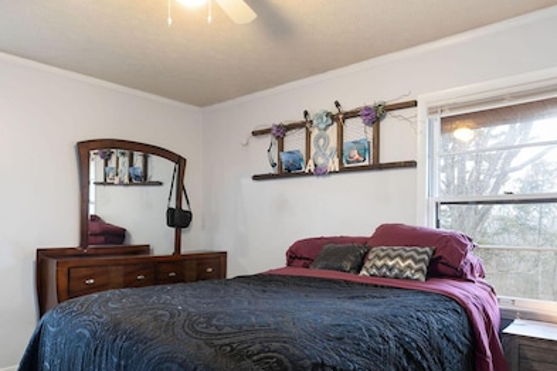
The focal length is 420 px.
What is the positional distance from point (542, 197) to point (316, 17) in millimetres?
1801

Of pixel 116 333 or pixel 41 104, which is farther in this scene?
pixel 41 104

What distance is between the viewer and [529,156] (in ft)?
8.99

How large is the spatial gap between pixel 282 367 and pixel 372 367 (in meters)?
0.35

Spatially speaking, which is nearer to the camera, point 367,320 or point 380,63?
point 367,320

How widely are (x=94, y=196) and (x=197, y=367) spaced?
298cm

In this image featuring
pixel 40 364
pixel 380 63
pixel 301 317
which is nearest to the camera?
pixel 301 317

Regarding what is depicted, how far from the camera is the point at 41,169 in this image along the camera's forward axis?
3.52 meters

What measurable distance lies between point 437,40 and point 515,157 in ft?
3.24

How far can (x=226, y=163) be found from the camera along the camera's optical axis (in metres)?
4.52

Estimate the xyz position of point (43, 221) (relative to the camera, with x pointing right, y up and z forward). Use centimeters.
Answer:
(-193, -31, 349)

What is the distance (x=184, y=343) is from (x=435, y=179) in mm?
2389

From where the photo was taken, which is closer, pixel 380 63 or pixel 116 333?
pixel 116 333

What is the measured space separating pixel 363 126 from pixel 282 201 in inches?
40.9

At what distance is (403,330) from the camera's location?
60.1 inches

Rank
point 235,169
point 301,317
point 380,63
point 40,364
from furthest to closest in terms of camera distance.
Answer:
point 235,169, point 380,63, point 40,364, point 301,317

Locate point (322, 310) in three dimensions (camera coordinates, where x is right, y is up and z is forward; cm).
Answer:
(18, -50, 164)

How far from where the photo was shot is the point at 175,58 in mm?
3429

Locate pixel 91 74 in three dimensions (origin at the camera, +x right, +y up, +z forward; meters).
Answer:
(-1.61, 0.94, 3.79)

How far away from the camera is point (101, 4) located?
104 inches

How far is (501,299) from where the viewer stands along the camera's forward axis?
2.69 metres

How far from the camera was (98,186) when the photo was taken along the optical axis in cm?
381

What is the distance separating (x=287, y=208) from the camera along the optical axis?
13.0 ft
